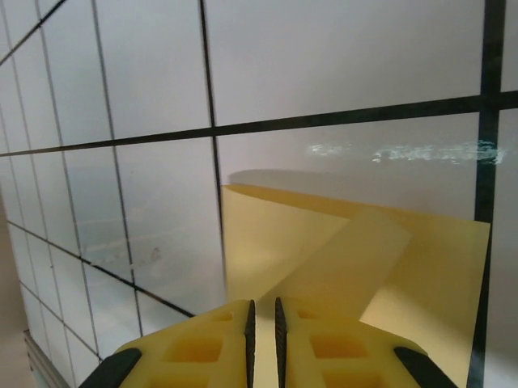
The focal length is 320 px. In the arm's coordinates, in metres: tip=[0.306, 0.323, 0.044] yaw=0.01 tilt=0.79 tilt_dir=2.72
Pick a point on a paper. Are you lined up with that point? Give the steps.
Paper: pixel (324, 251)
Going straight down, the gripper lands at: (321, 281)
Gap right in the image: about 0.001 m
Gap up in the image: about 0.011 m
Image right, in the arm's axes = (cos(yaw), sin(yaw)) = (cos(0.01), sin(0.01)) = (1.000, 0.010)
Image up, in the arm's axes = (-sin(yaw), cos(yaw)) = (-0.010, 1.000)
Move = gap right * image right + gap up * image up = 0.001 * (1.000, 0.010) + 0.011 * (-0.010, 1.000) = (0.001, 0.011) m
Target = tip + move = (0.306, 0.323) + (0.001, 0.011) = (0.307, 0.334) m
Length of the move = sqrt(0.001^2 + 0.011^2) = 0.011 m
Lined up (within 0.02 m)? 0.011 < 0.02, so yes
